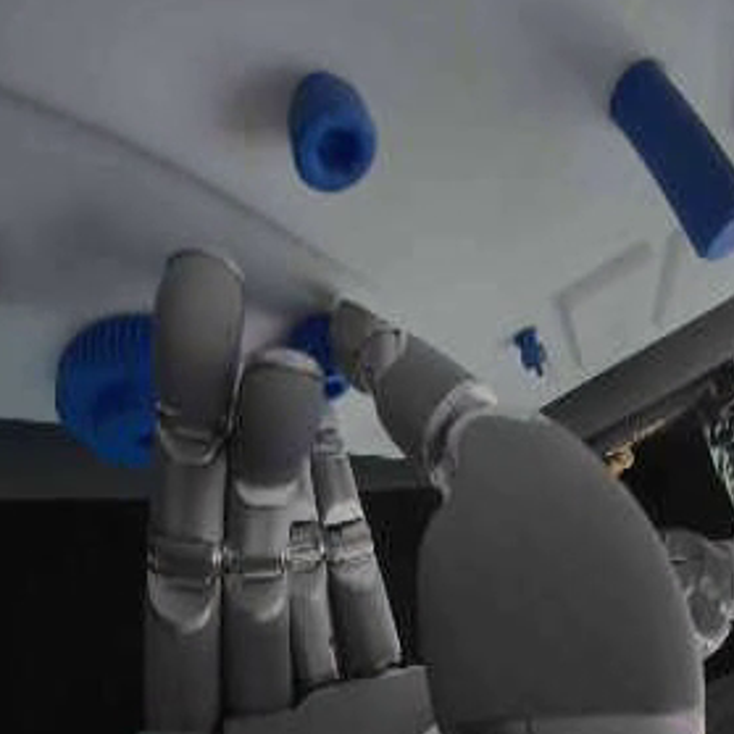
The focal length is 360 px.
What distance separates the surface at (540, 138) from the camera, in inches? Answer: Its depth is about 3.1 in.
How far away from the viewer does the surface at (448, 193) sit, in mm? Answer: Roughly 92 mm from the viewpoint.
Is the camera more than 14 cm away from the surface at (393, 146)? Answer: nope
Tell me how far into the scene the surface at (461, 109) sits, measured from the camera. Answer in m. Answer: Estimated at 0.071 m.
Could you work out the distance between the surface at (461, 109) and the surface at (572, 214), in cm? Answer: Estimated: 6.2 cm.
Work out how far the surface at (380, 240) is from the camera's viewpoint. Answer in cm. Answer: Somewhere near 9.9 cm.
